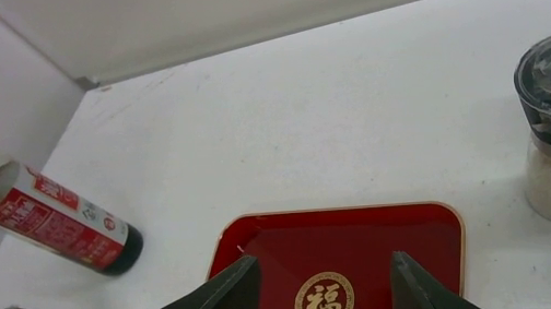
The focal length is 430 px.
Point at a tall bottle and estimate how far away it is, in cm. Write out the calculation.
Position in the image: (28, 204)
Edge pixels: (41, 246), (69, 190)
Size in the image = sqrt((69 - 41)^2 + (246 - 190)^2) = 63 px
True size ≈ 6.0 cm
Depth = focal length * true size / size in the image = 430 * 6.0 / 63 = 41.0 cm
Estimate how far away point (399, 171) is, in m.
0.405
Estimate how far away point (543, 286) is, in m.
0.304
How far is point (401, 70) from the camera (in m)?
0.471
